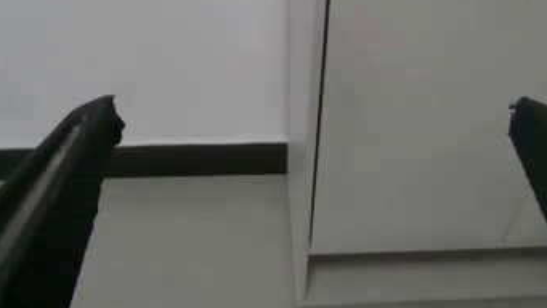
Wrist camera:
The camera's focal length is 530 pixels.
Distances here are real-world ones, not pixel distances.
The distance of pixel <225, 191> from pixel <225, 148> is about 6.6 cm.
Comparing how far pixel <239, 297> and pixel <382, 45> are from the camera, the nearer is pixel <382, 45>.
The camera depth at pixel <361, 71> is 40.0 cm.
In this image, the depth of pixel <225, 148> is roughly 75.4 cm.
Of pixel <225, 191> and pixel <441, 218>, the one nearer the lens is pixel <441, 218>.
The depth of pixel <331, 167> is 47.3 cm.
